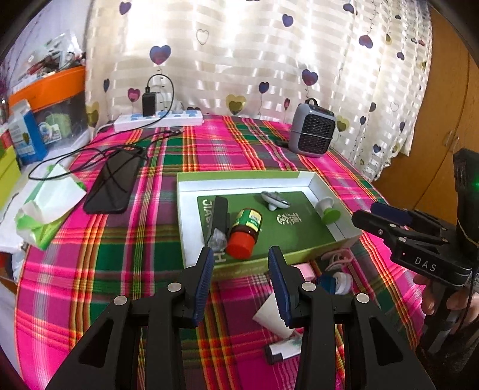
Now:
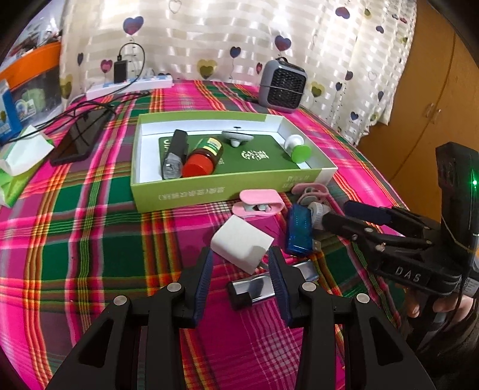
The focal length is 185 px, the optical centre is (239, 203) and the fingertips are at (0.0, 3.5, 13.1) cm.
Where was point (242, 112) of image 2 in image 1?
[276, 167]
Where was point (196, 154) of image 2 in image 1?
[239, 231]
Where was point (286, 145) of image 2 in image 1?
[316, 203]
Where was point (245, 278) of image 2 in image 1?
[278, 341]
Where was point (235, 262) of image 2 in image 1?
[273, 330]
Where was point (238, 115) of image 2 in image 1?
[273, 173]
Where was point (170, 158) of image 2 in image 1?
[215, 236]
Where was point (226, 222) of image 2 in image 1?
[266, 298]
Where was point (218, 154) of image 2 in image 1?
[258, 229]
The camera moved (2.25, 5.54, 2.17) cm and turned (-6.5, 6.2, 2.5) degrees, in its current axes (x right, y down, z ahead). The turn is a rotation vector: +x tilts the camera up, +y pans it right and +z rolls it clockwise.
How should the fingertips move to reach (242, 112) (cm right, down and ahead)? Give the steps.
In image 1: (276, 167)
Lens distortion: too large to triangulate
Depth ~ 26.3 cm
Right of the camera ~ 0.5 cm
Down from the camera ~ -14.2 cm
Offset = (right, down, depth) - fingertips = (0.5, -14.2, 26.3) - (0.0, 3.5, 13.1) = (0.5, -17.7, 13.2) cm
Between the fingers? no
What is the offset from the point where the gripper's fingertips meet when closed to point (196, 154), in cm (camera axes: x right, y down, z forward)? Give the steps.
In image 1: (239, 231)
Lens distortion: small
Without the rotation = (239, 231) rotated by (6.5, -6.2, -2.5) degrees = (220, 210)
Shift in y = 210 - 154 = 56 px
Pixels from centre = 210 - 203 = 7 px
Depth = (focal length * move down - pixels from centre * move ahead) / shift = (185 * 5.54 - 7 * 2.17) / 56 = (1024.9 - 15.19) / 56 = 1009.71 / 56 = 18.0 cm
Right of the camera ~ -4.3 cm
Down from the camera ~ -5.0 cm
Offset = (right, down, depth) - fingertips = (-4.3, -5.0, 18.0) - (0.0, 3.5, 13.1) = (-4.3, -8.5, 4.9) cm
Between the fingers? no
